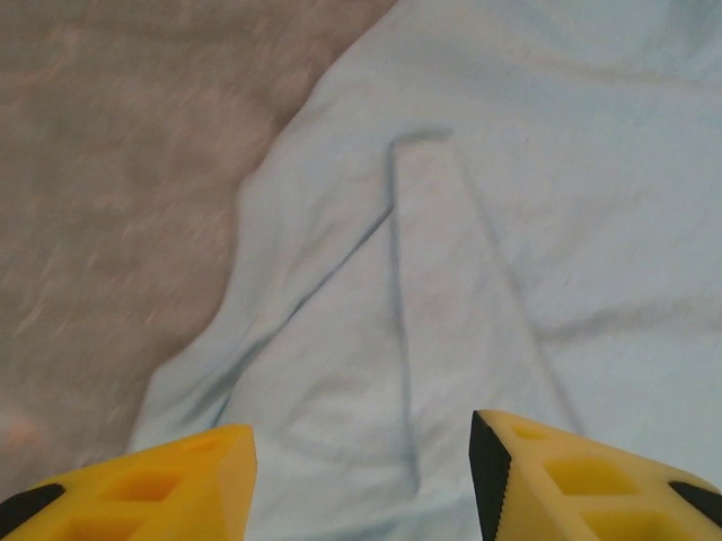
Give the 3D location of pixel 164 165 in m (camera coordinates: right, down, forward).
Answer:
(-0.094, -0.052, 0.217)

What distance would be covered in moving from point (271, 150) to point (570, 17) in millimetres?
168

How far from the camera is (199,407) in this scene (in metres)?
0.23

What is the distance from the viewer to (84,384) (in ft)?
0.73

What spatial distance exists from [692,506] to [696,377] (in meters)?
0.24

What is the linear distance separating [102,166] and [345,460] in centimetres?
19.3

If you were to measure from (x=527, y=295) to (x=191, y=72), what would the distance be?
8.05 inches

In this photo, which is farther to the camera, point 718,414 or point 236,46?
point 718,414

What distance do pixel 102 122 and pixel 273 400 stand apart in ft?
0.53

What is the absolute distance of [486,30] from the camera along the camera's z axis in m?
0.22

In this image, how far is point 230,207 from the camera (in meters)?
0.22

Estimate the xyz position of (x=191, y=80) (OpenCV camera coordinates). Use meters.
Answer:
(-0.080, -0.093, 0.215)

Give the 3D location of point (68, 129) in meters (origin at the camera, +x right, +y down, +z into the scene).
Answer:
(-0.139, -0.069, 0.213)

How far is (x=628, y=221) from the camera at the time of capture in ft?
0.77

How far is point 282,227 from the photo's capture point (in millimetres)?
223

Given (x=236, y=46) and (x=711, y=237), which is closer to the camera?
(x=236, y=46)

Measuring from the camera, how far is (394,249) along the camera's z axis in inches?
8.97

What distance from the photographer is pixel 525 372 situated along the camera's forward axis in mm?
237

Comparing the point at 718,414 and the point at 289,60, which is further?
the point at 718,414

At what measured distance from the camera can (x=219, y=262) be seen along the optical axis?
0.729ft

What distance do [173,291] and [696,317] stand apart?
28.0cm
